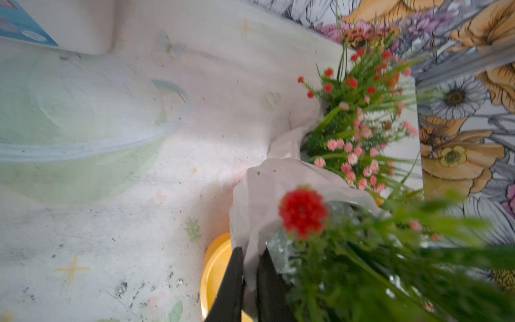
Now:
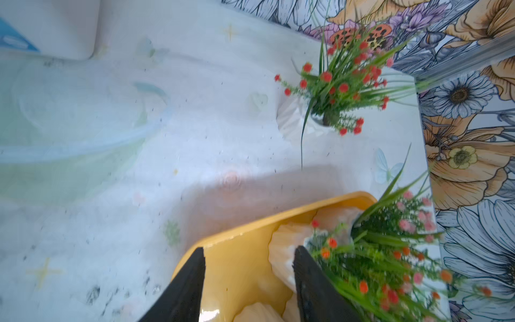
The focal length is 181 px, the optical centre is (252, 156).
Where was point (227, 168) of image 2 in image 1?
[243, 166]
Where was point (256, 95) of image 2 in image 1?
[270, 94]
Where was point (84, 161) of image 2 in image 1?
[106, 159]
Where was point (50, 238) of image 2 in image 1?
[77, 236]
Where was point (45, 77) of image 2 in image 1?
[61, 72]
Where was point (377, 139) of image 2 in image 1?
hidden
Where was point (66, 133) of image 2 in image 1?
[86, 131]
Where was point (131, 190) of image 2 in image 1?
[153, 188]
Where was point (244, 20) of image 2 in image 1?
[259, 15]
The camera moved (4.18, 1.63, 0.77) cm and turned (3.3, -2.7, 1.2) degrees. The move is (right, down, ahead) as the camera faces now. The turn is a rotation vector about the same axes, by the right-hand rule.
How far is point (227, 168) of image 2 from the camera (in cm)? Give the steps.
In image 1: (243, 166)
Lens distortion: small
With the camera's turn undone = (243, 166) rotated by (-3.3, 2.7, -1.2) degrees = (252, 177)
Disparity in x = 252 - 227 = 25 px
Pixels from centre = 252 - 252 = 0 px
Depth = (focal length * move right - pixels from centre * move ahead) / disparity = (181 * 4.18 - 0 * 0.77) / 25 = (756.58 - 0) / 25 = 756.58 / 25 = 30.3 cm
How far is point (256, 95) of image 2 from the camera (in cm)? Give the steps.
In image 1: (270, 94)
Lens distortion: small
With the camera's turn undone = (270, 94) rotated by (-3.3, 2.7, -1.2) degrees = (277, 105)
Disparity in x = 277 - 256 = 21 px
Pixels from centre = 277 - 252 = 25 px
Depth = (focal length * move right - pixels from centre * move ahead) / disparity = (181 * 4.18 - 25 * 0.77) / 21 = (756.58 - 19.25) / 21 = 737.33 / 21 = 35.1 cm
